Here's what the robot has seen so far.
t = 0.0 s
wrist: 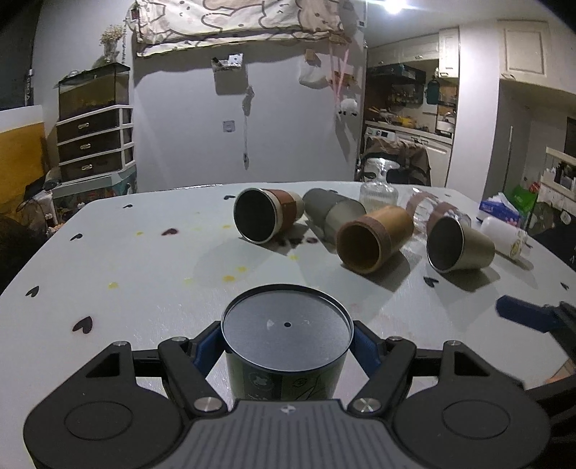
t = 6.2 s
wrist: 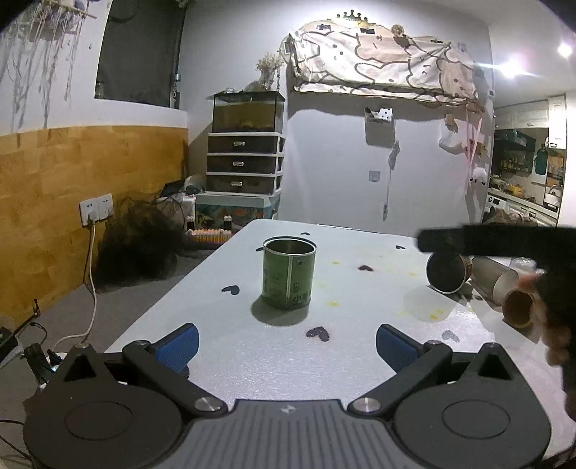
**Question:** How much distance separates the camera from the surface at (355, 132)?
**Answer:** 116.7 cm.

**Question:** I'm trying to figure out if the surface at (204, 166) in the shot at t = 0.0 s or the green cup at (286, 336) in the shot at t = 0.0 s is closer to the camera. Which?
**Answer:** The green cup at (286, 336) in the shot at t = 0.0 s.

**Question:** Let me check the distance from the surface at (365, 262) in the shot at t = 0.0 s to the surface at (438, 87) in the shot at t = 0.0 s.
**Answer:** 301.8 cm.

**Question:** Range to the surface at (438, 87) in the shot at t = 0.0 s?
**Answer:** 211.6 cm.

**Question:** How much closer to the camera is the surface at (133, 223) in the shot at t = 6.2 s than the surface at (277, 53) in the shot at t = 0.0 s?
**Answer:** 15.0 cm.

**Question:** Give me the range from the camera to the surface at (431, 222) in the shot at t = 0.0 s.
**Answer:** 40.5 cm.

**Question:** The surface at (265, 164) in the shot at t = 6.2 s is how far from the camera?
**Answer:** 110.0 cm.

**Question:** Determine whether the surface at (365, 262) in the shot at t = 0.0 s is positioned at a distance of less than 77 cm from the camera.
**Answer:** Yep.

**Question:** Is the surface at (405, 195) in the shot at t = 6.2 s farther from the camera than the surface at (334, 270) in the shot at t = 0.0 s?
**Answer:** Yep.

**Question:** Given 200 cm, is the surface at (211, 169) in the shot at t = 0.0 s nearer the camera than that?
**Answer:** Yep.

